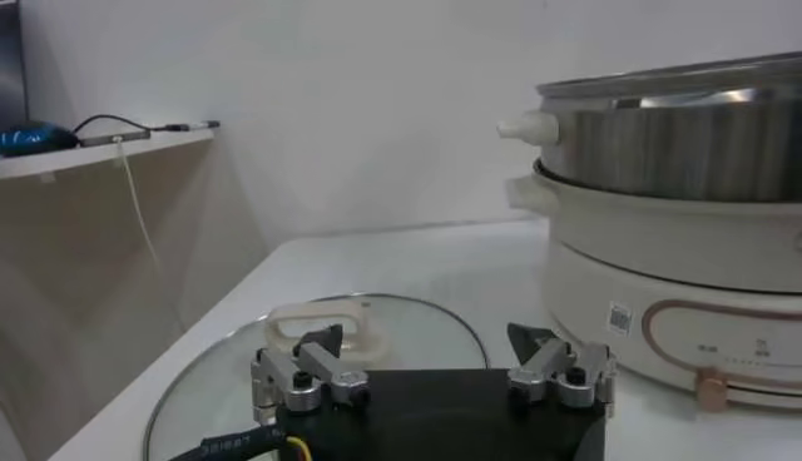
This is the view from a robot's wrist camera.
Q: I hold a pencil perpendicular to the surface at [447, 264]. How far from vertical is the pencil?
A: 0 deg
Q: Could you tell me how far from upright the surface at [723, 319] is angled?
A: 4 deg
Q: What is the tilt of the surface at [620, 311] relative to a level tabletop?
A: 85 deg
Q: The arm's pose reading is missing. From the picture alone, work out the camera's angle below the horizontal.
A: 19 deg
